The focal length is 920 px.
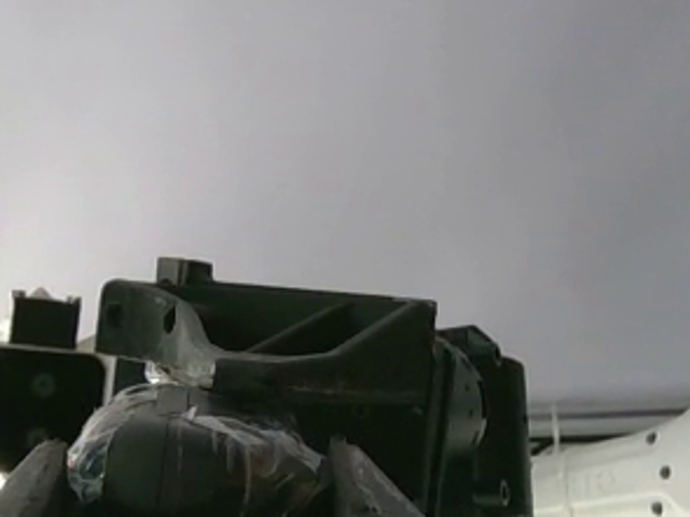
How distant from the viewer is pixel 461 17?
0.655 meters

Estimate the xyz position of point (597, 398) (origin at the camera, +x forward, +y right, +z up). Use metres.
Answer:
(0.832, 0.220, -0.125)

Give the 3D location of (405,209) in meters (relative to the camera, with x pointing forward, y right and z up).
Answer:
(0.743, 0.046, 0.038)

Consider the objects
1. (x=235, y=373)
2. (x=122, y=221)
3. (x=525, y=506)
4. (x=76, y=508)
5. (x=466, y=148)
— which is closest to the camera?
(x=76, y=508)

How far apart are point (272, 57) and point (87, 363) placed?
0.428 m

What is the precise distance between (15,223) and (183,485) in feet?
2.364

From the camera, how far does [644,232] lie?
736 mm

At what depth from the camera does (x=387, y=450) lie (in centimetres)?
23.2

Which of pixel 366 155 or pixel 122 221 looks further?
pixel 122 221

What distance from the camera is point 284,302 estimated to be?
0.247 m

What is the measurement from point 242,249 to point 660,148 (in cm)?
33.0

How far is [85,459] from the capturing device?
0.122 metres

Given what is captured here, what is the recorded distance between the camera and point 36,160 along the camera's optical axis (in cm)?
74.5

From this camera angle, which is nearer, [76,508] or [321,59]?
[76,508]

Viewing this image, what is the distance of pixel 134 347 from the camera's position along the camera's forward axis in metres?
0.252

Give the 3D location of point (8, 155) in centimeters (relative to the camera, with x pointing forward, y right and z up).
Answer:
(74.5, -28.0, 8.6)

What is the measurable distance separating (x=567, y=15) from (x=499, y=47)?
4.8 centimetres

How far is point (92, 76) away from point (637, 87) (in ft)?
1.298

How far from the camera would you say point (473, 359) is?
0.380 m

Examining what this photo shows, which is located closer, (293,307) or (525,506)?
(293,307)

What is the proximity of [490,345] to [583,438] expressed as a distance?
0.500 meters

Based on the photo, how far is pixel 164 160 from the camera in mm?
735

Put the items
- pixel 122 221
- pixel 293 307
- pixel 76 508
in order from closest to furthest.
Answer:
pixel 76 508 → pixel 293 307 → pixel 122 221
